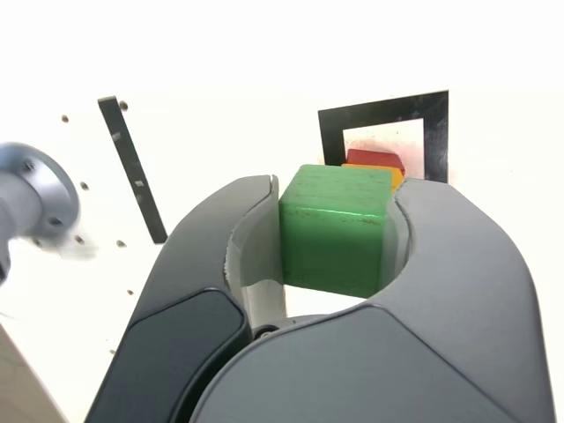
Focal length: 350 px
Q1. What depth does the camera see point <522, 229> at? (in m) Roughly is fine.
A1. 0.29 meters

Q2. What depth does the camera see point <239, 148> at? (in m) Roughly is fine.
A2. 0.30 meters

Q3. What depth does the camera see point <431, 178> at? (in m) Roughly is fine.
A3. 0.28 meters

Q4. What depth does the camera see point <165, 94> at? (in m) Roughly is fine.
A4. 0.29 meters

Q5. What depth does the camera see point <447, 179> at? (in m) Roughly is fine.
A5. 0.28 meters

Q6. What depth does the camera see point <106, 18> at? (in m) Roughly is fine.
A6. 0.27 meters

